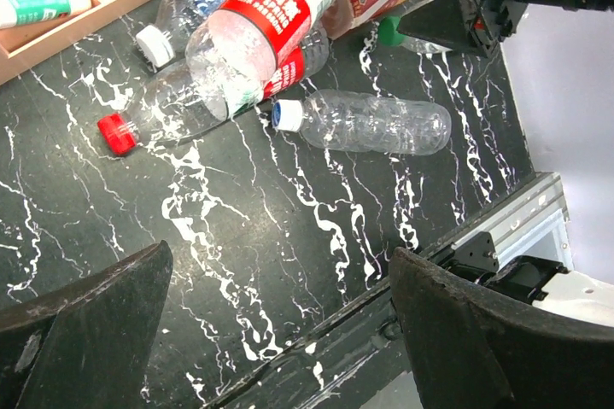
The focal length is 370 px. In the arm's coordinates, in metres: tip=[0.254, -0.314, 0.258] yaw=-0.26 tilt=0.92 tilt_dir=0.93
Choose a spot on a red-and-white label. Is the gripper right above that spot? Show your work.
Red-and-white label: at (288, 74)
Where the gripper would land: (175, 217)
Gap right in the picture: about 0.095 m
Gap up in the picture: about 0.137 m
Picture right, in the arm's axes = (cos(yaw), sin(yaw)) = (cos(-0.26), sin(-0.26)) = (0.966, -0.257)
Picture up, in the arm's axes = (-sin(yaw), cos(yaw)) = (0.257, 0.966)
Move = gap right * picture right + gap up * picture up = 0.095 * (0.966, -0.257) + 0.137 * (0.257, 0.966) = (0.127, 0.108) m
New position = tip + move = (0.254, -0.314) + (0.127, 0.108) = (0.381, -0.206) m
Distance to move = sqrt(0.127^2 + 0.108^2) = 0.167 m
Lined up (within 0.02 m)? 0.167 >= 0.02, so no
